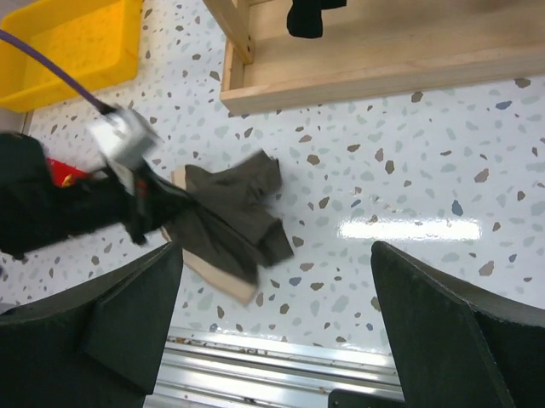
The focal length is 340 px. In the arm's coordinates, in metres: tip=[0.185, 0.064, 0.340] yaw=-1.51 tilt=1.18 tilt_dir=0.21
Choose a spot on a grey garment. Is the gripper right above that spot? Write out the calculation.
Grey garment: pixel (227, 229)
Spot straight below the gripper: (361, 285)
Gap right in the image ≈ -0.173 m
Gap up in the image ≈ 0.079 m
Image right, in the arm's axes = (cos(yaw), sin(yaw)) = (cos(-1.51), sin(-1.51)) = (0.061, -0.998)
Image up, in the arm's axes = (-sin(yaw), cos(yaw)) = (0.998, 0.061)
Move = gap right * image right + gap up * image up = -0.173 * (0.061, -0.998) + 0.079 * (0.998, 0.061) = (0.068, 0.177) m
Goal = tip + move = (0.185, 0.064) + (0.068, 0.177) = (0.253, 0.241) m
Distance to move = sqrt(0.068^2 + 0.177^2) = 0.190 m
Lined up (within 0.02 m)? 0.190 >= 0.02, so no
